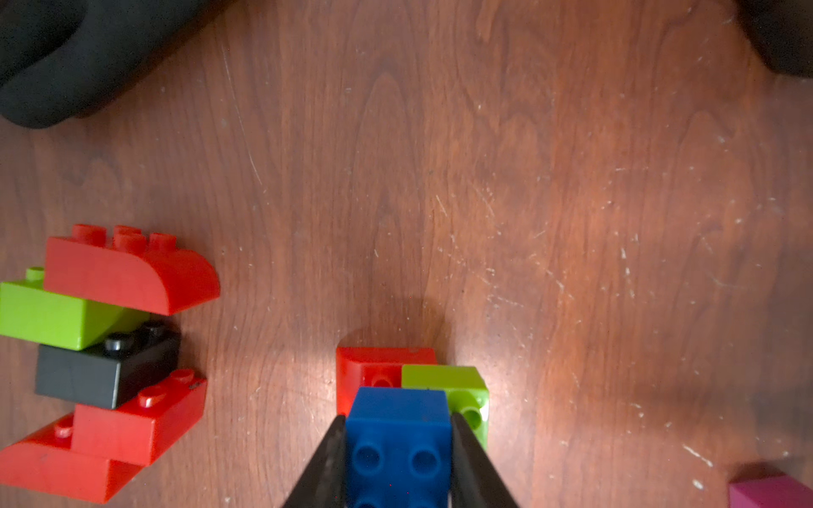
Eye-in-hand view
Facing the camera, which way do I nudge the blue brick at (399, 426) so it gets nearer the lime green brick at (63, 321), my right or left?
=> right
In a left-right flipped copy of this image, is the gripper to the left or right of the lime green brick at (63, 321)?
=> left
